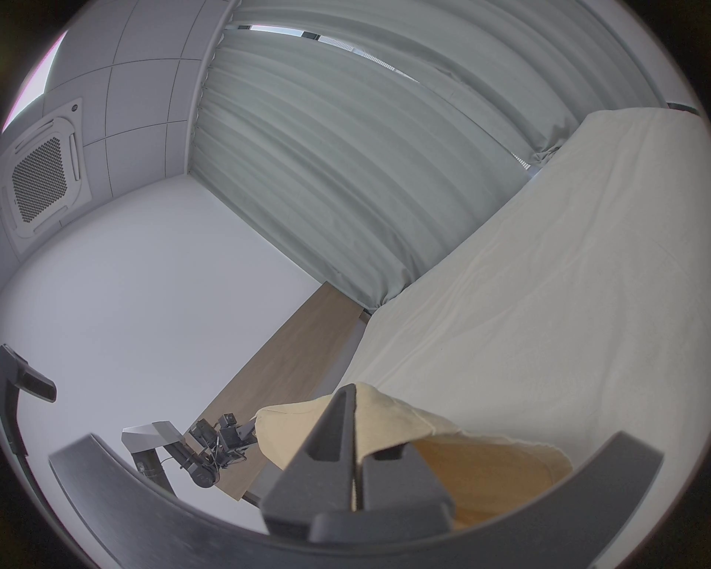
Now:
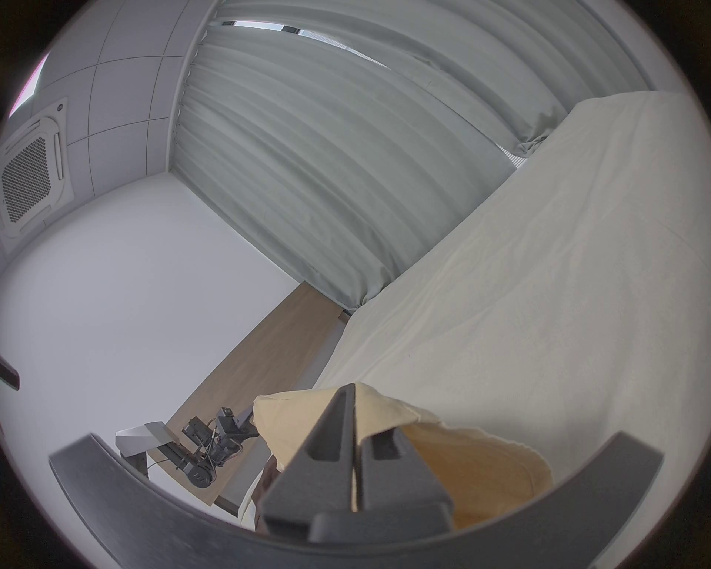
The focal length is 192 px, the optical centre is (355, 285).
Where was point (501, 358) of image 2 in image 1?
[524, 347]
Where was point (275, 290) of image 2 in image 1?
[298, 290]
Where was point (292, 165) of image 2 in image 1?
[317, 170]
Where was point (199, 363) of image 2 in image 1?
[226, 361]
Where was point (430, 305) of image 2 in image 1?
[456, 305]
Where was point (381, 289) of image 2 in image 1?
[402, 289]
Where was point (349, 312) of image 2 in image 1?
[369, 312]
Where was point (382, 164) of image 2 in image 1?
[406, 172]
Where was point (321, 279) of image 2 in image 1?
[342, 280]
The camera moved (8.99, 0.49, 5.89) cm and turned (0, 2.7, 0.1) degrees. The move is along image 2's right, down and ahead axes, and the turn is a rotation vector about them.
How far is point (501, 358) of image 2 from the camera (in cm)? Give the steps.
Match in image 1: (524, 347)
Lens distortion: too large to triangulate
Depth ~ 25.0 cm
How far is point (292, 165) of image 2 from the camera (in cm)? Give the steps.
Match in image 1: (317, 170)
Lens distortion: too large to triangulate
Depth ~ 105.9 cm
